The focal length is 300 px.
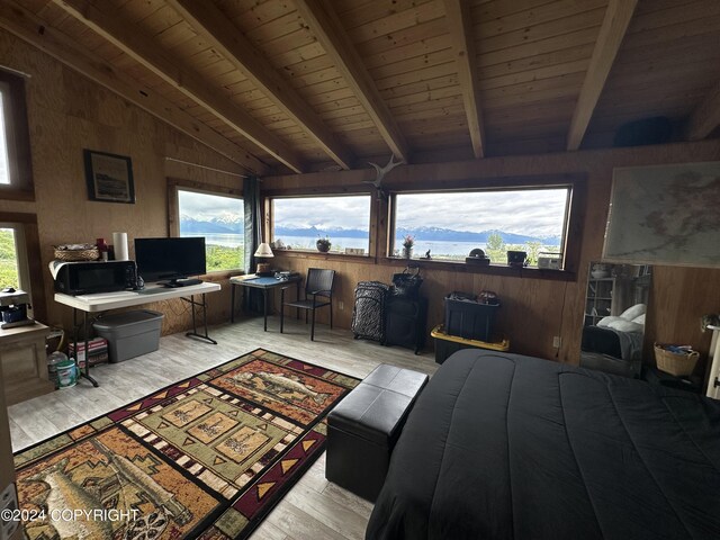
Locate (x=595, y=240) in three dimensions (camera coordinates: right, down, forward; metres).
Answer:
(2.25, -0.28, 2.89)

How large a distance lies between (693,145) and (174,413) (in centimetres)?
460

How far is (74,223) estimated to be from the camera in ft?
9.64

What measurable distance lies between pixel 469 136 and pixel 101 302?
3785 mm

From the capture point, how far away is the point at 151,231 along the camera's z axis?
3.56 meters

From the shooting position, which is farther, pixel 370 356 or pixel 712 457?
pixel 370 356

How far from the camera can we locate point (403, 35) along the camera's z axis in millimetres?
2285

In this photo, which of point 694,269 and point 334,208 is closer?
point 694,269

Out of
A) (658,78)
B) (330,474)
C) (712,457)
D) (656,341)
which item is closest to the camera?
(712,457)

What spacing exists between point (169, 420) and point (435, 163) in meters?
3.48

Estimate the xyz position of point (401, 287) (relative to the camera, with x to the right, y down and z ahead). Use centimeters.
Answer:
(49, 21, 359)

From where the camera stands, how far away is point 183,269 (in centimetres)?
350

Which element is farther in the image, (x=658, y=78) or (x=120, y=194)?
(x=120, y=194)

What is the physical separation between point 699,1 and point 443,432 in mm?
2844

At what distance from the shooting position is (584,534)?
2.66ft

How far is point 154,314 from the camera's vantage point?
3328 millimetres

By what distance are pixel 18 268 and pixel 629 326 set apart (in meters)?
5.53

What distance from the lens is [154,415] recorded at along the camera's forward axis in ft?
7.13

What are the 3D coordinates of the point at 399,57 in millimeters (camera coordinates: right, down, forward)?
(326, -1733, 2479)

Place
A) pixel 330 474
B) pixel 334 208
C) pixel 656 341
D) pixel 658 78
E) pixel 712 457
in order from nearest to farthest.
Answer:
pixel 712 457, pixel 330 474, pixel 658 78, pixel 656 341, pixel 334 208

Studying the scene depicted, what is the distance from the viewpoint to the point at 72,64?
8.95 feet

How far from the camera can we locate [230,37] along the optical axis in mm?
2371

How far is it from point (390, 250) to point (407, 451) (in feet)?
9.75
